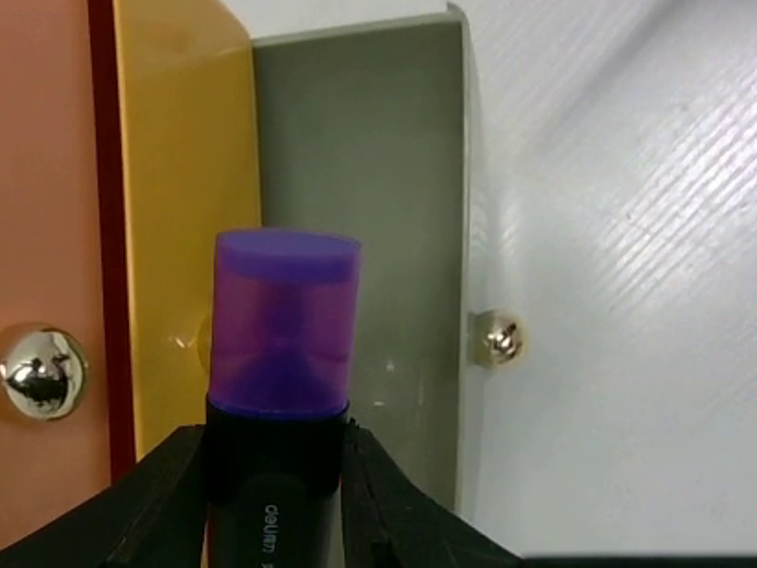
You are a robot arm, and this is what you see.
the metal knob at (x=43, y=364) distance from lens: 15.2 centimeters
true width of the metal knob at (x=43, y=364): 1.7 centimeters
